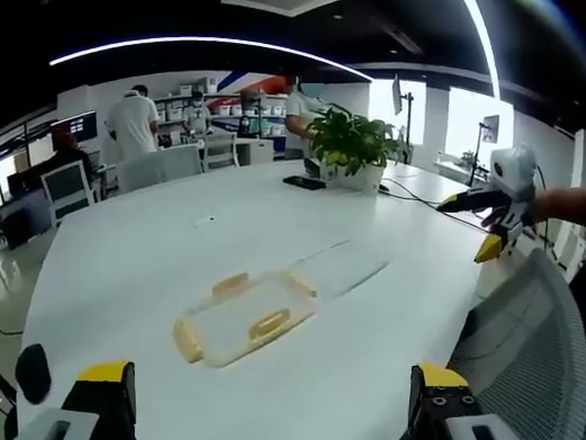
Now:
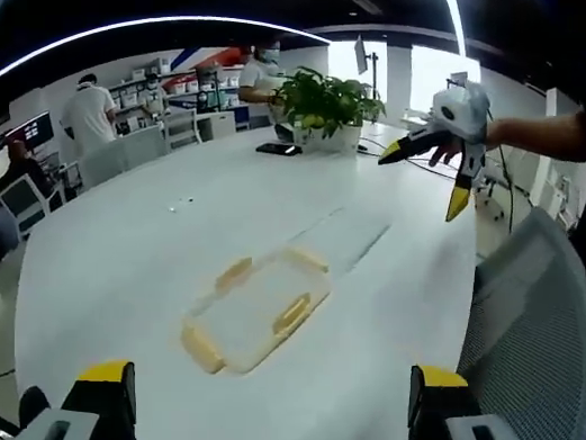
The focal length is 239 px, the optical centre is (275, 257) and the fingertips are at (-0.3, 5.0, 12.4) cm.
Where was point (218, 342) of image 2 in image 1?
[203, 338]
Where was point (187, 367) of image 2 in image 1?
[171, 354]
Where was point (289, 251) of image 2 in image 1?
[285, 275]
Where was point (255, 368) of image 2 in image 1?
[229, 365]
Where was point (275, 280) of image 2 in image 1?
[266, 296]
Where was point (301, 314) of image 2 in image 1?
[280, 327]
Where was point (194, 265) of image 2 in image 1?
[200, 273]
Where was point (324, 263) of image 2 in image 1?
[313, 289]
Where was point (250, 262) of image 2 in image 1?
[246, 277]
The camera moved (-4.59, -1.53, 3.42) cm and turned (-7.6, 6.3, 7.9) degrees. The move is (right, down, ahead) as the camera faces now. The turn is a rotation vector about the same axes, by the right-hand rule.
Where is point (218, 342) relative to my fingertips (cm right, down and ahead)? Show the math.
Same point in image 1: (203, 338)
Lens distortion: small
Corrected for the turn = (203, 338) rotated by (7.6, -6.3, -7.9) degrees = (187, 317)
Shift in x = 187 - 218 = -31 px
Pixels from centre = 187 - 275 = -88 px
Depth = (focal length * move right - pixels from centre * move ahead) / shift = (239 * (-4.59) - (-88) * 3.42) / (-31) = (-1097.01 - (-300.96)) / (-31) = -796.05 / (-31) = 25.7 cm
Right of the camera ~ -6.6 cm
Down from the camera ~ 9.8 cm
From the fingertips = (right, down, depth) - fingertips = (-6.6, 9.8, 25.7) - (-0.3, 5.0, 12.4) = (-6.3, 4.8, 13.3) cm
Between the fingers? no
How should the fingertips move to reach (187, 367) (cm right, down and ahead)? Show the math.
Same point in image 1: (171, 354)
Lens distortion: large, but it mostly cancels out here
Corrected for the turn = (171, 354) rotated by (7.6, -6.3, -7.9) degrees = (157, 338)
Shift in x = 157 - 187 = -30 px
Pixels from centre = 157 - 275 = -118 px
Depth = (focal length * move right - pixels from centre * move ahead) / shift = (239 * (-4.59) - (-118) * 3.42) / (-30) = (-1097.01 - (-403.56)) / (-30) = -693.45 / (-30) = 23.1 cm
Right of the camera ~ -9.8 cm
Down from the camera ~ 12.1 cm
From the fingertips = (right, down, depth) - fingertips = (-9.8, 12.1, 23.1) - (-0.3, 5.0, 12.4) = (-9.5, 7.1, 10.7) cm
Between the fingers? no
